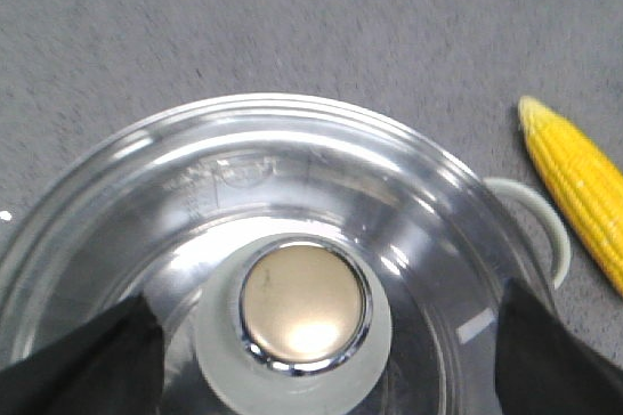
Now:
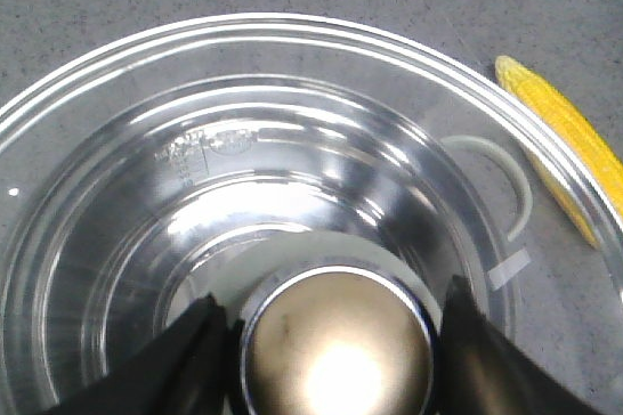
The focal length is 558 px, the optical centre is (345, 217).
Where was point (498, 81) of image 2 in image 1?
[520, 124]
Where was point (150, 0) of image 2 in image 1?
[164, 27]
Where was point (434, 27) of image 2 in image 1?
[454, 66]
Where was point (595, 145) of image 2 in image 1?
out of view
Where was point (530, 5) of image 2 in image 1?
[552, 48]
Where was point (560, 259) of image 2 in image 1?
[588, 313]
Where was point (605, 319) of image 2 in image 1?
out of view
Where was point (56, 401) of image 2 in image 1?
out of view
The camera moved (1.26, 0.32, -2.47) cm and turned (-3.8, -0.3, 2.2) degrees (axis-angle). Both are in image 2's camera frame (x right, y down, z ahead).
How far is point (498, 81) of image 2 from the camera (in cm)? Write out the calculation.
Same point in image 1: (520, 124)
Lens distortion: small
Without the rotation = (520, 124) rotated by (3.8, 0.3, -2.2) degrees = (521, 78)
Shift in x = 521 - 498 = 23 px
Pixels from centre = 521 - 345 = 176 px
Depth = (focal length * move right - pixels from centre * move ahead) / shift = (558 * 1.26 - 176 * (-2.47)) / 23 = (703.08 - (-434.72)) / 23 = 1137.8 / 23 = 49.5 cm
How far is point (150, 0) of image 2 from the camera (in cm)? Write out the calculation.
Same point in image 1: (164, 27)
Lens distortion: small
Without the rotation = (164, 27) rotated by (3.8, 0.3, -2.2) degrees = (155, -8)
Shift in y = -8 - 0 = -8 px, too small to triangulate
Estimated depth: about 47.6 cm
